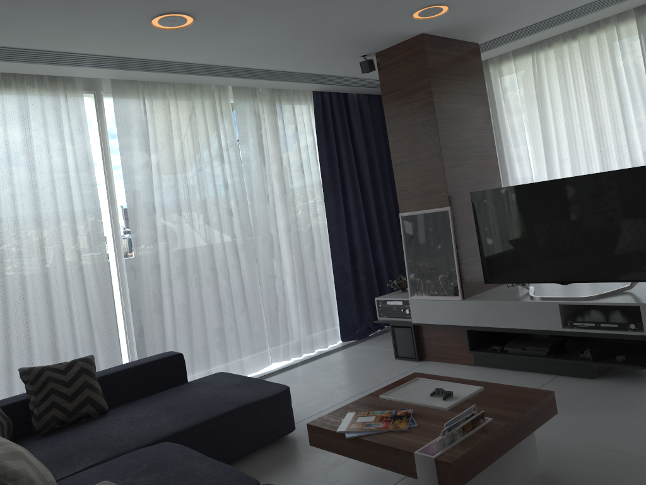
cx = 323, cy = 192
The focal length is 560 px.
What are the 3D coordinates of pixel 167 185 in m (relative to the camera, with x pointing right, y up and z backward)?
(-1.27, 0.06, -4.56)

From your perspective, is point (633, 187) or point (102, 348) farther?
point (102, 348)

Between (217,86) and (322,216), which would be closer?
(217,86)

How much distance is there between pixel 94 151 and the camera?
433cm

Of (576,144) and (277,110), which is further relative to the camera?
(277,110)

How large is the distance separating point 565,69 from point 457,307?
242 centimetres

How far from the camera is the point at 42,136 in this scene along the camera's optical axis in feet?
13.1

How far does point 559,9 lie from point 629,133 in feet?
4.03

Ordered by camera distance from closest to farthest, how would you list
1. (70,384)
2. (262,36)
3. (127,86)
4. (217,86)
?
(70,384), (262,36), (127,86), (217,86)

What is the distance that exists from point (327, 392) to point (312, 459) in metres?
1.10

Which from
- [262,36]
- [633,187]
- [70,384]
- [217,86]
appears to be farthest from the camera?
[217,86]

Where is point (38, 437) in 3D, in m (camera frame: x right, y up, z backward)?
(-1.53, -1.32, -3.00)

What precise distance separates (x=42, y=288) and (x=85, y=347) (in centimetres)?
53

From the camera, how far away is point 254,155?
5.18m

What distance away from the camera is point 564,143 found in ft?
16.7

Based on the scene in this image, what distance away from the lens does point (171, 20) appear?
10.8 feet

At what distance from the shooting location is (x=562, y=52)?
4.99 metres

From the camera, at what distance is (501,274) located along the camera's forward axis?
13.5 ft

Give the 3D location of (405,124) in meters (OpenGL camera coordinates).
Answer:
(0.66, 0.54, -4.47)

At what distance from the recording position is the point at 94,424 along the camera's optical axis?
9.96ft

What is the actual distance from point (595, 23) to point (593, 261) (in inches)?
89.8

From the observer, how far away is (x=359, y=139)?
19.8ft

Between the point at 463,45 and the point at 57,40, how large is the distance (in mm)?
3066
